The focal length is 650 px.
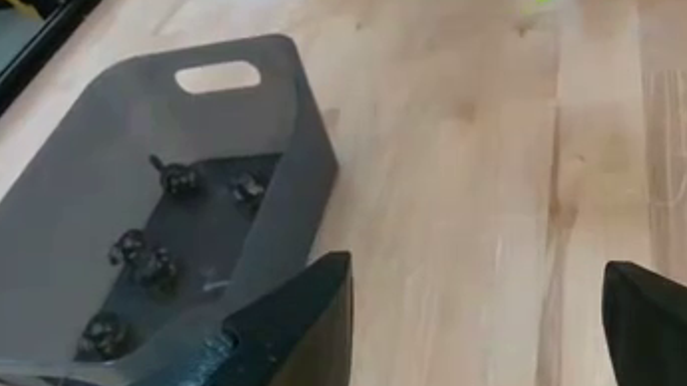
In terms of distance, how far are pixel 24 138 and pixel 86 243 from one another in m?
0.23

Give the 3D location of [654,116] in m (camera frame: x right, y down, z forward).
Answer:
(0.165, -0.041, 0.326)

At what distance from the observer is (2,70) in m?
0.64

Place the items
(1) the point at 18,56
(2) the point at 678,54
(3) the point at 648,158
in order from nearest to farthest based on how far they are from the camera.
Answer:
(3) the point at 648,158, (2) the point at 678,54, (1) the point at 18,56

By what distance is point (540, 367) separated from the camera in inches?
10.17

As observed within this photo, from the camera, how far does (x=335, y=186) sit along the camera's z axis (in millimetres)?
382

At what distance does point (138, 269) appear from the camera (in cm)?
37.8

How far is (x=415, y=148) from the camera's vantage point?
1.241 ft

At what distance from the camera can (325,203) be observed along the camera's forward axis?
37.2 centimetres

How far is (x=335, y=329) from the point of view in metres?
0.09

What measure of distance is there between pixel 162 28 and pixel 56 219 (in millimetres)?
301

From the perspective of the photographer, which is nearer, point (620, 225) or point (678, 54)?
point (620, 225)

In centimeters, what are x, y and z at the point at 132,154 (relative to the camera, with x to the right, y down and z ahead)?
(-13.0, -2.4, 41.7)

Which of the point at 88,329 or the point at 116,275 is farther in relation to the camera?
the point at 116,275

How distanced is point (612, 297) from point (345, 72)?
1.244 ft

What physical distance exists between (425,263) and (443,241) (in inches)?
0.59

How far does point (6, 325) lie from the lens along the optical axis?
0.33 m
